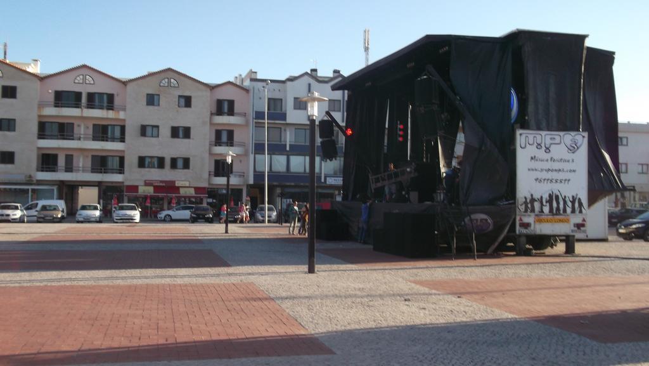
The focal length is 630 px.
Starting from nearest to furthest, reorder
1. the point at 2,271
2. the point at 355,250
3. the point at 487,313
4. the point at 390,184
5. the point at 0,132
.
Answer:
the point at 487,313 → the point at 2,271 → the point at 355,250 → the point at 390,184 → the point at 0,132

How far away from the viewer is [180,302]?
388 inches

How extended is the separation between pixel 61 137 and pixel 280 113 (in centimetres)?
2002

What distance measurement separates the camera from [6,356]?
642 centimetres

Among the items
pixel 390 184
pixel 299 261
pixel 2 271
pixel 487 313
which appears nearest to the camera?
pixel 487 313

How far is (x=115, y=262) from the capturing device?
610 inches

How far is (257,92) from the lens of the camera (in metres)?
60.7

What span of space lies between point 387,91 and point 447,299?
1722 cm

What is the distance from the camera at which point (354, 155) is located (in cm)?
2755

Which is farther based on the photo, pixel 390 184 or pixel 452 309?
pixel 390 184

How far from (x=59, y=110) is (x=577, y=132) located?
48.9m

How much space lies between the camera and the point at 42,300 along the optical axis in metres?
9.84

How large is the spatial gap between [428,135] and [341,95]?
4206cm

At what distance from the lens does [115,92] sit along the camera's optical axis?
58156 millimetres

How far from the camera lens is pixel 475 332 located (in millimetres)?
8031

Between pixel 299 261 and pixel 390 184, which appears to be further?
pixel 390 184

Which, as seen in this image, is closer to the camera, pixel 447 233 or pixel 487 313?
pixel 487 313

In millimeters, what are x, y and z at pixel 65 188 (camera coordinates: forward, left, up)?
(58812, 24048, -471)

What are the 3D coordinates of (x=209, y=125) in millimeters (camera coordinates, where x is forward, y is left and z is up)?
(59906, 10883, 5457)

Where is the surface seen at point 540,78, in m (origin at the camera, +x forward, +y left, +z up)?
(18.75, -6.39, 3.10)

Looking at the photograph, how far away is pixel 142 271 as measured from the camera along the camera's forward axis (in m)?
13.7

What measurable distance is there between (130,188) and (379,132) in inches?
1463

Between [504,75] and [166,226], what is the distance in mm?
25011
